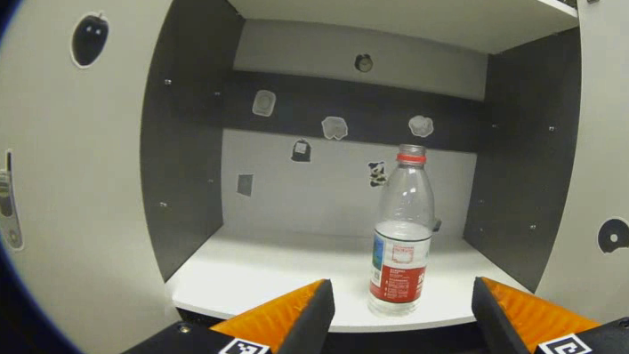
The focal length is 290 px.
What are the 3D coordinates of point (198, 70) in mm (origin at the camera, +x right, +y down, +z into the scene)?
(-178, -160, 362)

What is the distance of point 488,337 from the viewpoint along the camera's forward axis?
94mm

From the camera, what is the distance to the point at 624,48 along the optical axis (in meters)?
0.123

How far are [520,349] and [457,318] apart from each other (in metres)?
0.269

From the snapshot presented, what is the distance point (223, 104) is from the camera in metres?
0.493

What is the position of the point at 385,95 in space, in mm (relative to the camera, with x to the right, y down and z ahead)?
(124, -167, 482)

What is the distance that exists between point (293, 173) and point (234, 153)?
0.395ft

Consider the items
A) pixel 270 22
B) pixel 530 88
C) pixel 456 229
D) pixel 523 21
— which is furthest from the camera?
pixel 456 229

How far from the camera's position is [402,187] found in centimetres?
27.2

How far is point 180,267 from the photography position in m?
0.360

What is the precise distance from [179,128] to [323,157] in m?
0.265

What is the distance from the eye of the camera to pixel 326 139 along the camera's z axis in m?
0.508

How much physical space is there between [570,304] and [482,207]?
29.0 cm

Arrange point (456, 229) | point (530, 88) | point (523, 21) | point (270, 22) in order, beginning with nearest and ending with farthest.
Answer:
point (523, 21), point (530, 88), point (270, 22), point (456, 229)

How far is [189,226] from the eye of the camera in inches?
15.77

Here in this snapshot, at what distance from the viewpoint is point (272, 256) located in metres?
0.455

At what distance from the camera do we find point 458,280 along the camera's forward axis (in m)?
0.369

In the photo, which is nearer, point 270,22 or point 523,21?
point 523,21

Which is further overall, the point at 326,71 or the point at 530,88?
the point at 326,71

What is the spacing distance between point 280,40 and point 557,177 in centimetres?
52.0

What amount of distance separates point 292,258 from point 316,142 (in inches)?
9.09

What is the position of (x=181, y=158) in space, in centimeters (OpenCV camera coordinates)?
(-18.9, -2.2, 36.6)

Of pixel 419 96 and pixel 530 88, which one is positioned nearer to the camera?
pixel 530 88
